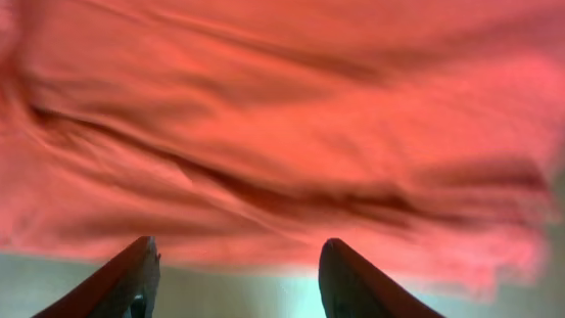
Query: how far the fabric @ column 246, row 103 from gripper fingers
1) 91.5 centimetres 2) 51.5 centimetres 3) 16.3 centimetres 4) 29.0 centimetres
Result: 3) 16.3 centimetres
